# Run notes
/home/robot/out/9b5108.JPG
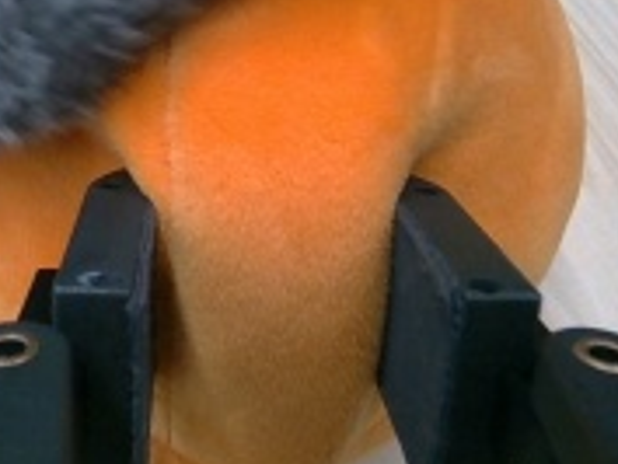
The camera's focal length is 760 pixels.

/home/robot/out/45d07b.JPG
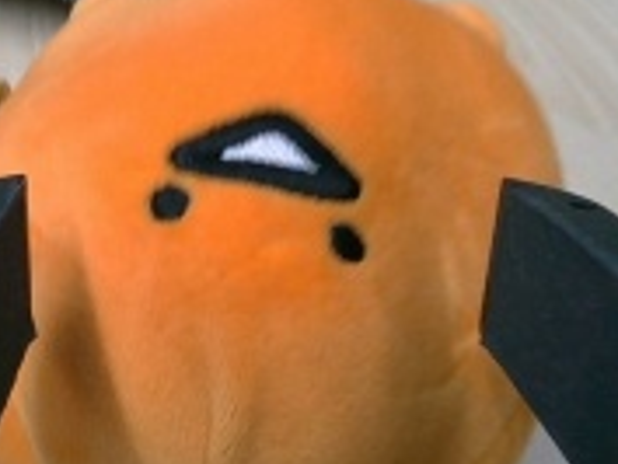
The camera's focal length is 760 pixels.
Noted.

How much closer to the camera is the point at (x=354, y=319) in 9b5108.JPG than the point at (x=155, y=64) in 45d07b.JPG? 41 millimetres
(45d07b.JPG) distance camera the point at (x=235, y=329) 103 millimetres
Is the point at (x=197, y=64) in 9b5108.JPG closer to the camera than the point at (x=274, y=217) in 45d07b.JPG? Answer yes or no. yes
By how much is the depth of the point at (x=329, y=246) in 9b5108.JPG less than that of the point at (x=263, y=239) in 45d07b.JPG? 27 millimetres
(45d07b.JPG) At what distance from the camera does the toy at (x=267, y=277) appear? 106 millimetres
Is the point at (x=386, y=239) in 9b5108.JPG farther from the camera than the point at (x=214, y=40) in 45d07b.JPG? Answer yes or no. no
